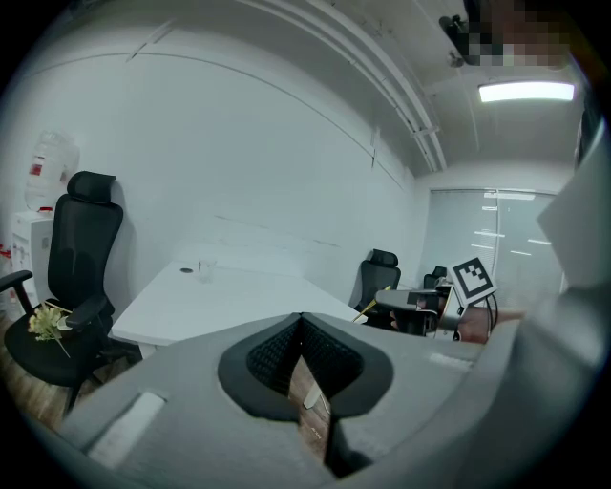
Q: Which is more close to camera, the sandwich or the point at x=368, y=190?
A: Not in the image
Q: For this image, determine the depth of the cup. Roughly is fine.
A: About 56 centimeters
